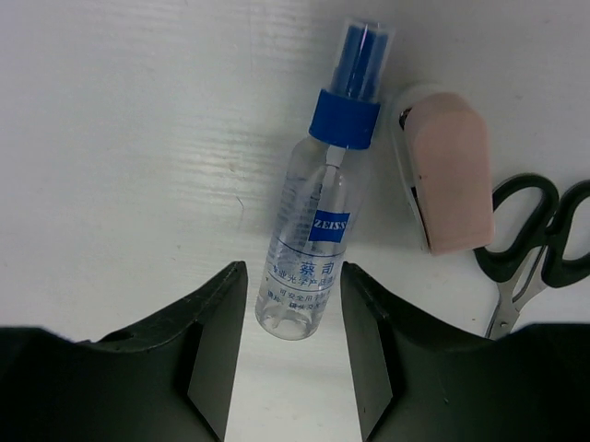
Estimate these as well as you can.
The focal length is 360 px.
If I tell someone standing where the camera is to look left of the scissors to find the spray bottle located at x=313, y=230, is that correct advice?
[1] no
[2] yes
Answer: 2
If this photo were cropped to just its right half, would most of the stapler survive the crop?
[1] yes
[2] no
Answer: 1
Suppose the scissors gets flicked horizontally so it crosses the whole picture before leaving. Does it go right or left?
[1] left
[2] right
Answer: 1
If a card slides sideways across the lens and the stapler is still visible after the spray bottle located at x=313, y=230 is hidden, which side did the card come from, right or left?
[1] right
[2] left
Answer: 2
